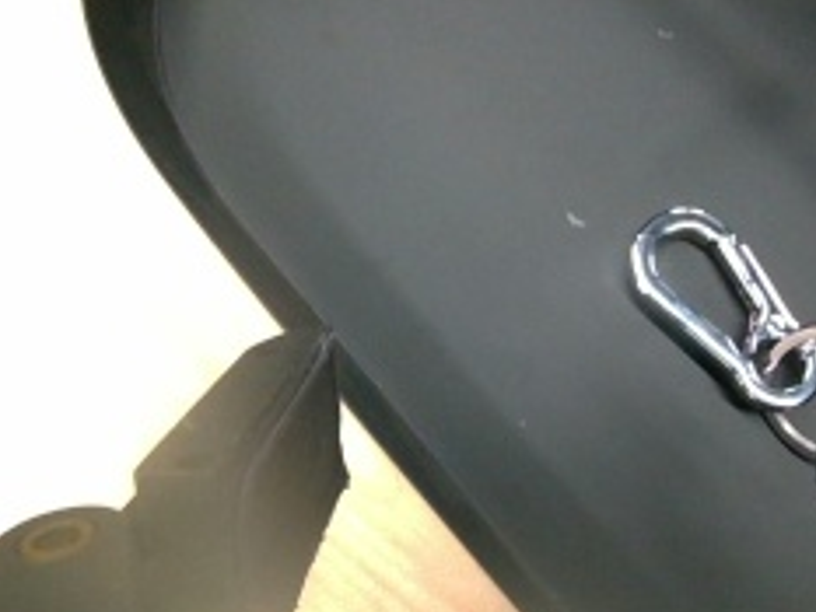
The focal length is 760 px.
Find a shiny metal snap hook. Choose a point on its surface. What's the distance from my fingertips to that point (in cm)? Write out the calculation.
Where the fingertips would meet: at (573, 372), depth ≈ 11.2 cm
Shiny metal snap hook: at (681, 225), depth ≈ 16.9 cm
Ahead = object depth - fingertip depth = 16.9 - 11.2 = 5.7 cm
Right of the fingertips ≈ 2.8 cm
Down from the fingertips ≈ -2.9 cm
Total distance = √(ahead² + right² + down²) = √(5.7² + 2.8² + (-2.9)²) = 7.0 cm
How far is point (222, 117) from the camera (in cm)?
17.5
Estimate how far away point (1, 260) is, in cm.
17.1
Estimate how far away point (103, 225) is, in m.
0.172
